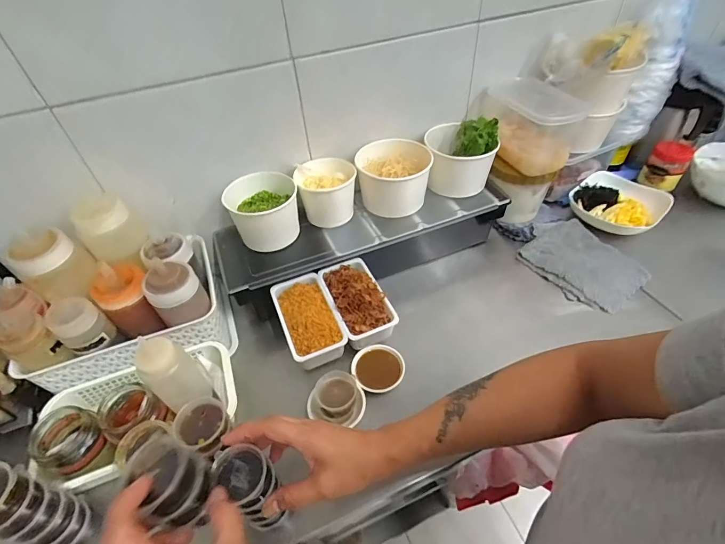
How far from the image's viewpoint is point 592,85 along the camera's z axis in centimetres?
62.6

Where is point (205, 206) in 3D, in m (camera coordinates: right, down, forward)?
(-0.248, -0.104, 0.589)

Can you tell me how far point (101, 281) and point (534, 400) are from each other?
1.634 feet

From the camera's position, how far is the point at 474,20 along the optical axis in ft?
1.872

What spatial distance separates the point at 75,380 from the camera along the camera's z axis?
18.96 inches

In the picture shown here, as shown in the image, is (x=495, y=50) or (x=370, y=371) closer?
(x=370, y=371)

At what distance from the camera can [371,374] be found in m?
0.554

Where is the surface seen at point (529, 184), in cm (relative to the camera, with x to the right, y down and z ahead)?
(29.6, -15.4, 65.9)

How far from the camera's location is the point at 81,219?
47.2cm

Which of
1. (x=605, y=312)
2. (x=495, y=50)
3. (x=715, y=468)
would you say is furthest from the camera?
(x=495, y=50)

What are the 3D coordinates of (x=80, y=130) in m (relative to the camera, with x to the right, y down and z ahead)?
(-0.354, -0.177, 0.468)

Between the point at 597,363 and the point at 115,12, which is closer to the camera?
the point at 597,363

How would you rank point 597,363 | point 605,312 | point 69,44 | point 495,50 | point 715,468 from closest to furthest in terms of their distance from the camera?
point 715,468 → point 597,363 → point 69,44 → point 605,312 → point 495,50

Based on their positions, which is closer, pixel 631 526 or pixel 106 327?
pixel 631 526

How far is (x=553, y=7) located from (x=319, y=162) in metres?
0.482

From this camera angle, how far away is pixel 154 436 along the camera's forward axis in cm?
29.3

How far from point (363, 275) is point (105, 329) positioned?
0.342 metres

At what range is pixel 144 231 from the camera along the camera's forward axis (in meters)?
0.514

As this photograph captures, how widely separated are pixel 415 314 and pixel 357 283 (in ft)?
0.466

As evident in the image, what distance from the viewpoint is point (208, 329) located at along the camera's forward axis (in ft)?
1.696

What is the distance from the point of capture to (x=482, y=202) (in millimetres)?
650

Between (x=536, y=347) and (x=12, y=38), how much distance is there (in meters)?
0.759

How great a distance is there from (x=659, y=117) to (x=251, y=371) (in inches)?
36.88
